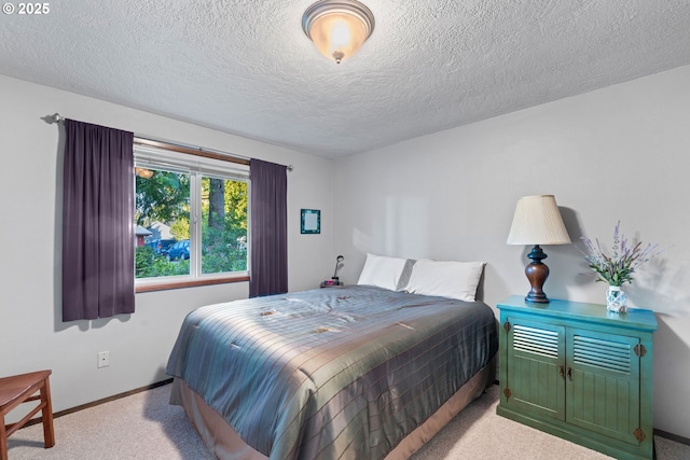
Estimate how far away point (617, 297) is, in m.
1.942
